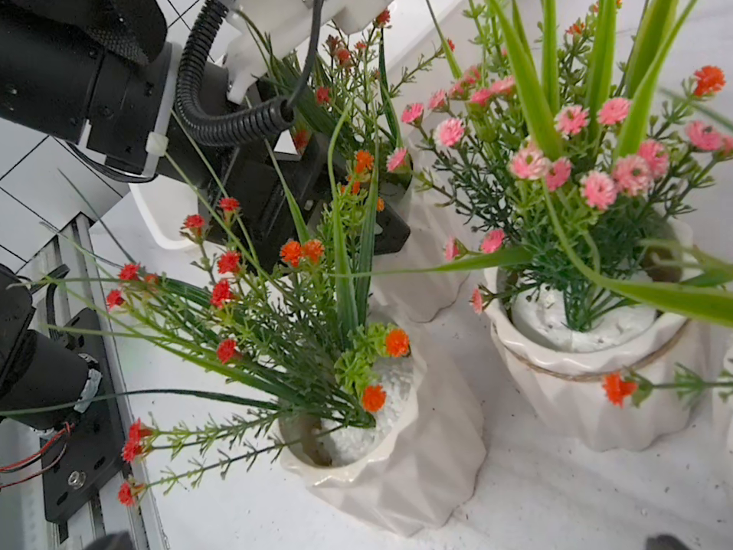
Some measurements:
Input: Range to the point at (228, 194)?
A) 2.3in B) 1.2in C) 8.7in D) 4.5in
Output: C
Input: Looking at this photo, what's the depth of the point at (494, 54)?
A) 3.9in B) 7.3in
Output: B
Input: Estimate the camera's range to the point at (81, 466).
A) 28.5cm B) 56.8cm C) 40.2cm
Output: C
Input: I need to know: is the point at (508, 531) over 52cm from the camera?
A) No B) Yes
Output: A
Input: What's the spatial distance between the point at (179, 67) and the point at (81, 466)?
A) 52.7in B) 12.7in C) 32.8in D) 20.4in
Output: B
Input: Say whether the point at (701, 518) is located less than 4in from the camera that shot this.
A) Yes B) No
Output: B
